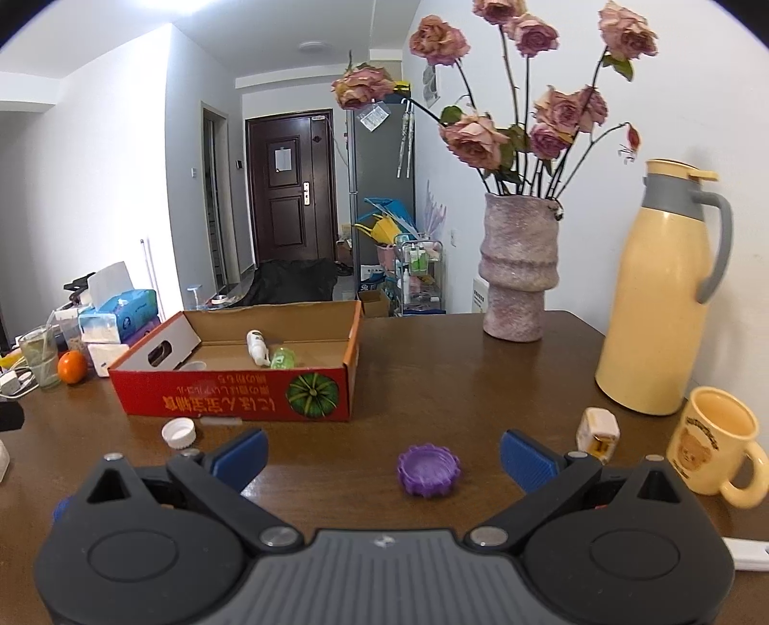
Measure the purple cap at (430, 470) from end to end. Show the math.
Real span ≈ 5.5 cm
Endpoints: (397, 475), (460, 466)
Span in the image = √((460 − 397)² + (475 − 466)²) = 64 px
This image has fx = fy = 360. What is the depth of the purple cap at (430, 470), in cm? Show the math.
Distance = focal length × real span ÷ span in the image = 360 × 5.5 ÷ 64 = 30.9 cm
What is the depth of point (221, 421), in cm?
39.0
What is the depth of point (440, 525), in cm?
26.2
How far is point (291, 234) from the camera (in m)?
4.520
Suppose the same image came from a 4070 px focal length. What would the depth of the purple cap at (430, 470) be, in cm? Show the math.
Distance = focal length × real span ÷ span in the image = 4070 × 5.5 ÷ 64 = 349.8 cm
